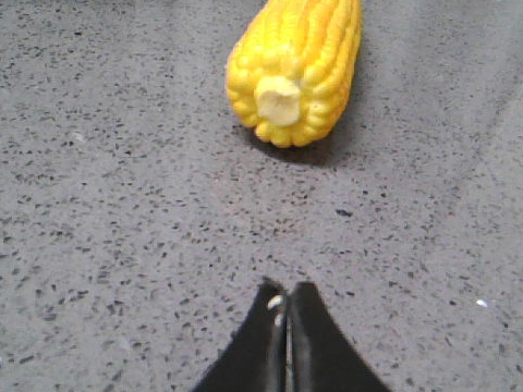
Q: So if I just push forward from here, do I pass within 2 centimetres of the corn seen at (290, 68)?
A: nope
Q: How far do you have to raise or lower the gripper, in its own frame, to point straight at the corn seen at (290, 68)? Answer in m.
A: The TCP, moving up or down in the end effector's frame to center on the corn seen at (290, 68), needs to go 0.04 metres up.
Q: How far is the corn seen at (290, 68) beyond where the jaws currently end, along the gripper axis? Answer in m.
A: The corn seen at (290, 68) lies ahead of the gripper tips, along the gripper axis, by 0.10 metres.
